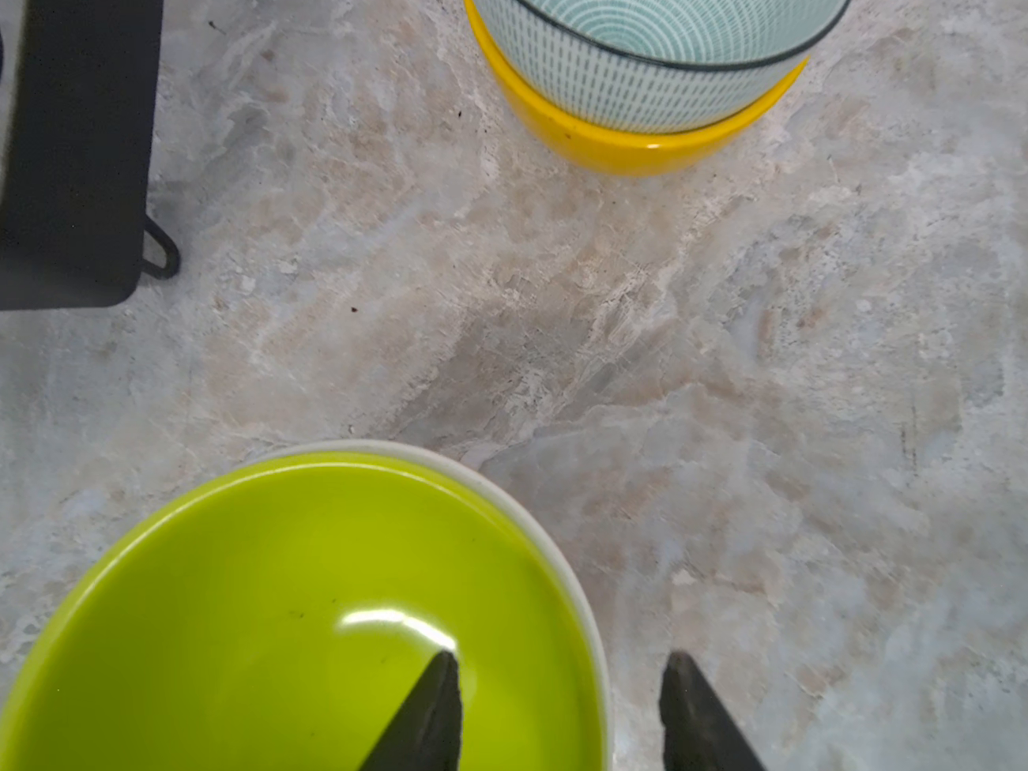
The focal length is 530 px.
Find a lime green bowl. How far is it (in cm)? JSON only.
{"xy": [228, 658], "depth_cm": 13.2}
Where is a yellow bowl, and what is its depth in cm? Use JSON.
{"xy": [608, 151], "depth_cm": 16.2}
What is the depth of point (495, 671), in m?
0.140
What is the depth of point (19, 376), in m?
0.198
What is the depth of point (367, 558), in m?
0.139
